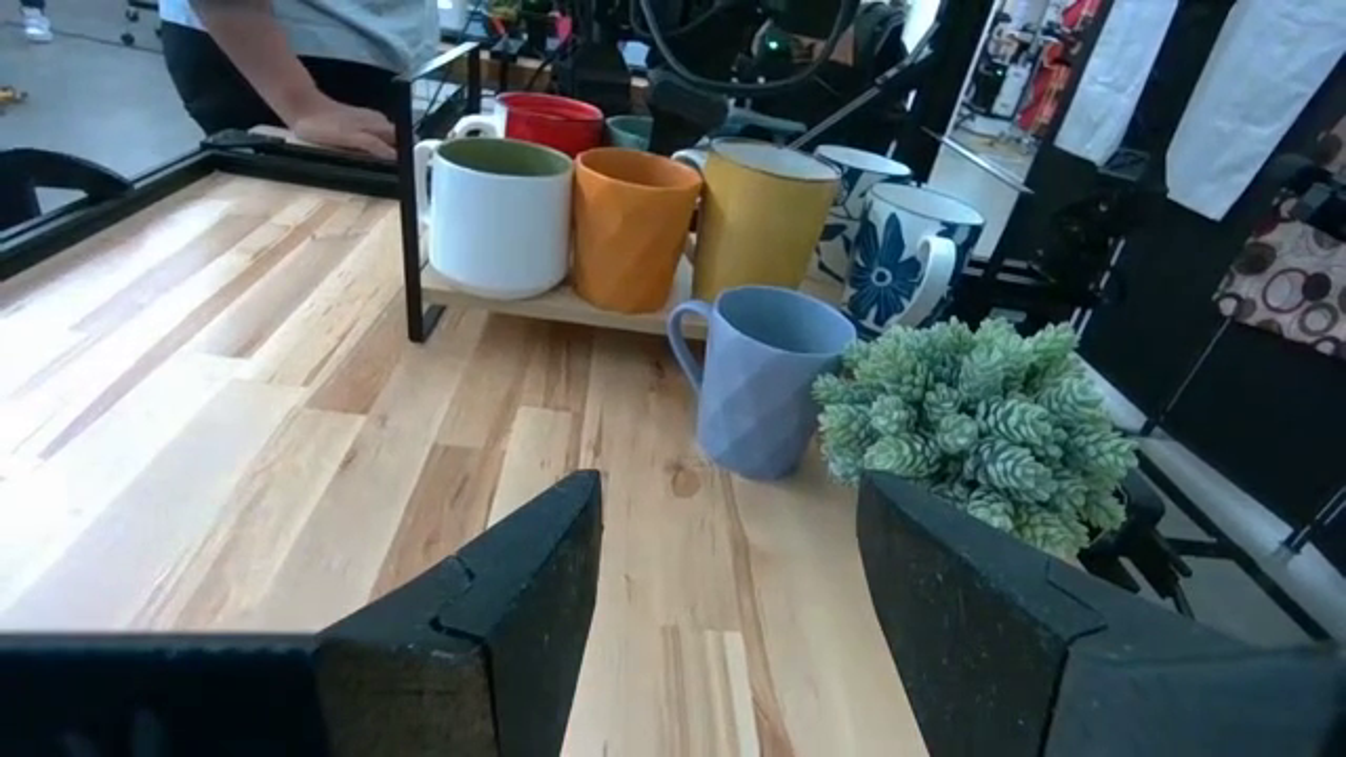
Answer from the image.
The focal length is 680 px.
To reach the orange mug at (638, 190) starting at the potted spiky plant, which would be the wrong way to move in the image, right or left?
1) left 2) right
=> 2
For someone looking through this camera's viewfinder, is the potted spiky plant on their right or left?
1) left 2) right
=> 2
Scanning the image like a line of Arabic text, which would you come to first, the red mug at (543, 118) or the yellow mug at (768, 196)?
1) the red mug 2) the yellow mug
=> 2
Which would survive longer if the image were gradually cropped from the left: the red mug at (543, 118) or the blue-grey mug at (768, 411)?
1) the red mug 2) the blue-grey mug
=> 2
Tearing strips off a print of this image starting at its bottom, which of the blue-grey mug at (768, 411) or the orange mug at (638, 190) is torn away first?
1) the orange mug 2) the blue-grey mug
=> 2
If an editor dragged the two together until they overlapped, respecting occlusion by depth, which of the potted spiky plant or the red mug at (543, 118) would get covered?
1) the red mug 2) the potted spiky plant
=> 1
